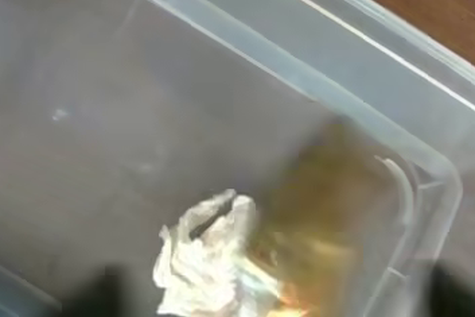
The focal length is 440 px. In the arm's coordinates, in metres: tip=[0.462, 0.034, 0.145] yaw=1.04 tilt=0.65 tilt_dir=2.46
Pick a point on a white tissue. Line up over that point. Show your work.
White tissue: at (199, 271)
Spot straight below the gripper: (247, 245)
Gap right in the picture ≈ -0.023 m
Gap up in the picture ≈ -0.012 m
Picture right, in the arm's axes = (cos(yaw), sin(yaw)) = (cos(1.04), sin(1.04)) = (0.506, 0.862)
Picture up, in the arm's axes = (-sin(yaw), cos(yaw)) = (-0.862, 0.506)
Move = gap right × picture right + gap up × picture up = -0.023 × (0.506, 0.862) + (-0.012) × (-0.862, 0.506) = (-0.001, -0.026) m
Goal = tip + move = (0.462, 0.034) + (-0.001, -0.026) = (0.461, 0.008) m
Length of the move = √((-0.001)² + (-0.026)²) = 0.026 m
Lined up before moving (within 0.02 m)? 0.026 ≥ 0.02, so no
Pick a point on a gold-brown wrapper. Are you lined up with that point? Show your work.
Gold-brown wrapper: at (318, 229)
Spot straight below the gripper: (247, 245)
Gap right in the picture ≈ 0.042 m
Gap up in the picture ≈ 0.006 m
Picture right, in the arm's axes = (cos(yaw), sin(yaw)) = (cos(1.04), sin(1.04)) = (0.506, 0.862)
Picture up, in the arm's axes = (-sin(yaw), cos(yaw)) = (-0.862, 0.506)
Move = gap right × picture right + gap up × picture up = 0.042 × (0.506, 0.862) + 0.006 × (-0.862, 0.506) = (0.016, 0.039) m
Goal = tip + move = (0.462, 0.034) + (0.016, 0.039) = (0.478, 0.073) m
Length of the move = √(0.016² + 0.039²) = 0.042 m
Lined up (within 0.02 m)? 0.042 ≥ 0.02, so no
